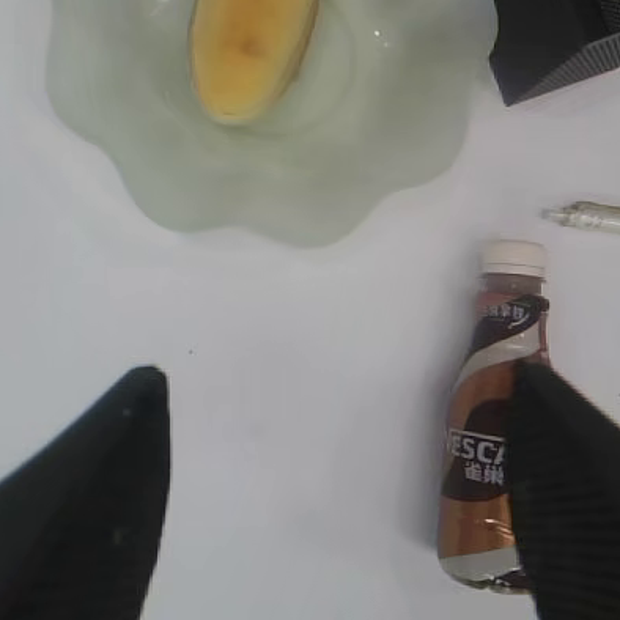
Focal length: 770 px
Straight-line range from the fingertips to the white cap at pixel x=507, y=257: 28 cm.
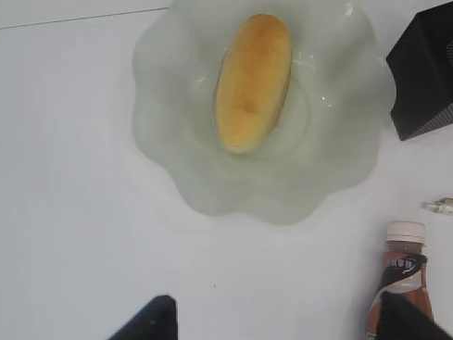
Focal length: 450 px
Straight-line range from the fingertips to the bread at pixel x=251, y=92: 27 cm.
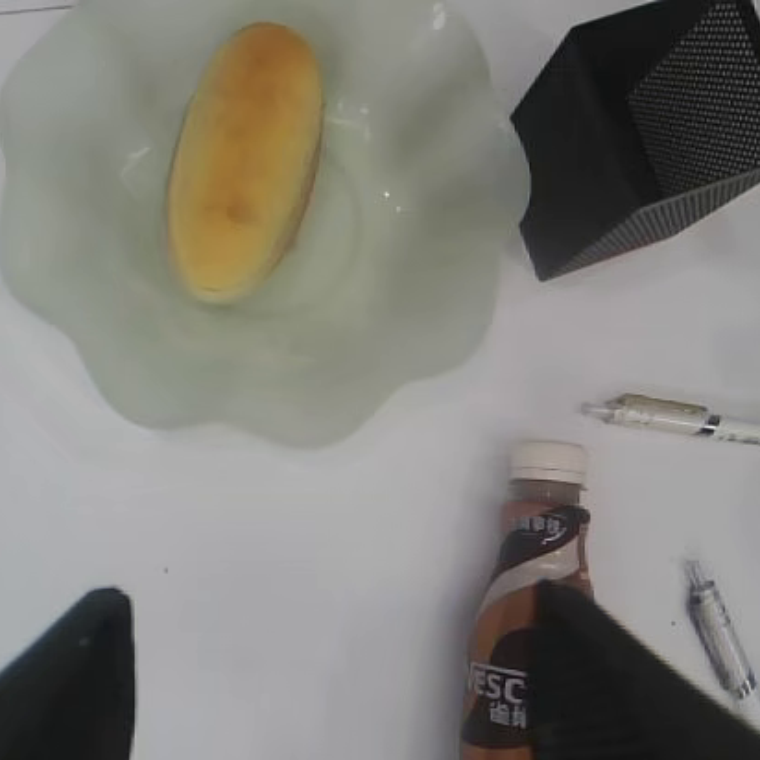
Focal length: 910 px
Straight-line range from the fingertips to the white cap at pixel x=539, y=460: 28 cm.
